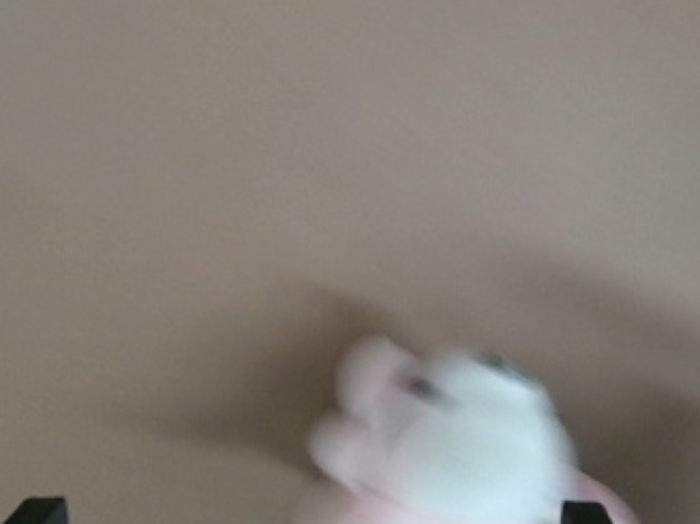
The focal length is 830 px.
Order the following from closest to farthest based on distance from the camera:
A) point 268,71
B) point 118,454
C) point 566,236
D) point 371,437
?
point 371,437 < point 268,71 < point 118,454 < point 566,236

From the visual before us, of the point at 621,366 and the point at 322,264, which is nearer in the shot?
the point at 322,264

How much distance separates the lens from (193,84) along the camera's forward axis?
0.48 metres

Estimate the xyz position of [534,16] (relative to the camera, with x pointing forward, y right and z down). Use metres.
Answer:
(0.516, 0.116, -0.156)

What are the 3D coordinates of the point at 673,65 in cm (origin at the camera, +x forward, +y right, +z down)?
(54.7, 21.7, -13.2)

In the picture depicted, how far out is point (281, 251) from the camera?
512 mm

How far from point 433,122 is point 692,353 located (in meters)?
0.27

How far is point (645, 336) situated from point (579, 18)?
0.752ft

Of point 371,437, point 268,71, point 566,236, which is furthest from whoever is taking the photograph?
point 566,236

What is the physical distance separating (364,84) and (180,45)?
111 millimetres

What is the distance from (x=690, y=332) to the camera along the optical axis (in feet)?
1.96

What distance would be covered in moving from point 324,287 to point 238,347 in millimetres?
65

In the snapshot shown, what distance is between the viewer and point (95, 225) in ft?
1.58

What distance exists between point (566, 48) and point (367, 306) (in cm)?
21.0

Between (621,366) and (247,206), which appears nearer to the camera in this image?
(247,206)

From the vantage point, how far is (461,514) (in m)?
0.39

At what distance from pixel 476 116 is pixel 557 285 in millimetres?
131

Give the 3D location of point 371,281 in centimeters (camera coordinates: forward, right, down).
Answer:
(53.1, 1.4, 1.2)

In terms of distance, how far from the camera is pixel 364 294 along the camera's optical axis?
20.95 inches

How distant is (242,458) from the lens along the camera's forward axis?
538 millimetres

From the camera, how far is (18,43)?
17.77 inches

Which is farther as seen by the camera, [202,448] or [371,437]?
[202,448]

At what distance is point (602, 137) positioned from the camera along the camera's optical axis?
0.55 metres
